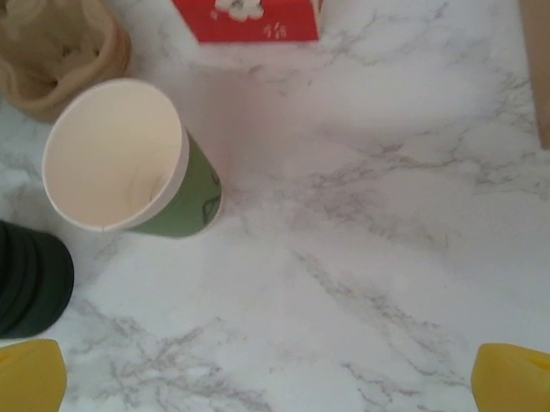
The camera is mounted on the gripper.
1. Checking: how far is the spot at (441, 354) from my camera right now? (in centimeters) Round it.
Somewhere near 27 centimeters.
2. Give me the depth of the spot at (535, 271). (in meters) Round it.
0.27 meters.
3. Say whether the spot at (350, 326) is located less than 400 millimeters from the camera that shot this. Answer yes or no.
yes
